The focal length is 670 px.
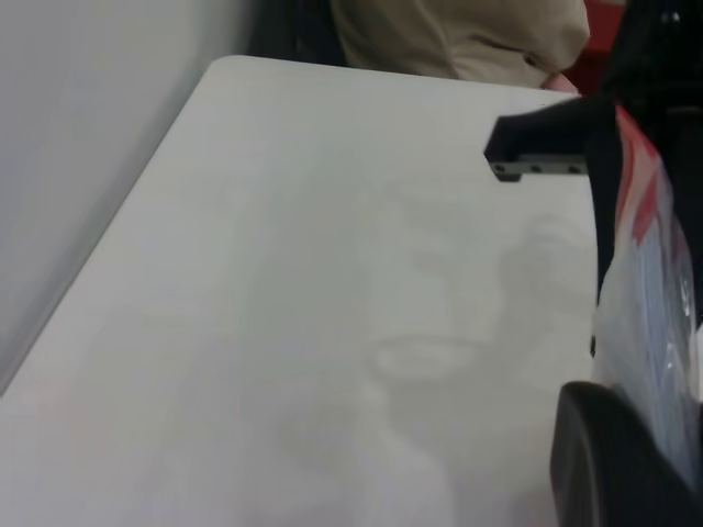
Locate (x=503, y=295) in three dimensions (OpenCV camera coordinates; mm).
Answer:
(101, 17, 472)

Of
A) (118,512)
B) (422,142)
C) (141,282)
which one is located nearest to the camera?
(118,512)

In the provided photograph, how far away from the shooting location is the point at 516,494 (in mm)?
359

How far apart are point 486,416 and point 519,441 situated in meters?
0.023

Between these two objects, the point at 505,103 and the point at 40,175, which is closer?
the point at 40,175

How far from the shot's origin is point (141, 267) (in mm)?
474

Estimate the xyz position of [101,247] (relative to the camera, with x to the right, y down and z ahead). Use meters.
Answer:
(-0.182, -0.017, 0.480)

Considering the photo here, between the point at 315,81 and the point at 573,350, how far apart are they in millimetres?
397

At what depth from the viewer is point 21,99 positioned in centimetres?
38.4

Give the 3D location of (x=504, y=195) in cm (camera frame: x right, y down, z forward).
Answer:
(12.1, -6.3, 56.0)

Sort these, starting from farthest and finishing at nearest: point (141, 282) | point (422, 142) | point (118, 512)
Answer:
point (422, 142) → point (141, 282) → point (118, 512)

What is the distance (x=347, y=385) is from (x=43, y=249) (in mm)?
205

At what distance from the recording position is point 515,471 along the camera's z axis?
36.9 centimetres

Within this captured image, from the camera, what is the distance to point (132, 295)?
1.483ft

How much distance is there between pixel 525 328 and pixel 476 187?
0.529 ft

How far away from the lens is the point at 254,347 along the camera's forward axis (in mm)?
425

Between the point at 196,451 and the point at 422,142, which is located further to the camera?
the point at 422,142

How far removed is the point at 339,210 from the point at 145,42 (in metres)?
0.200

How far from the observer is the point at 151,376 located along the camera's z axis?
0.404 metres

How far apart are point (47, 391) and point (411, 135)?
0.379 meters

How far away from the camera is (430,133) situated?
24.72 inches

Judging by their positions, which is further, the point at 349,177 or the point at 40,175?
the point at 349,177

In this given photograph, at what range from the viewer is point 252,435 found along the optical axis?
377 millimetres
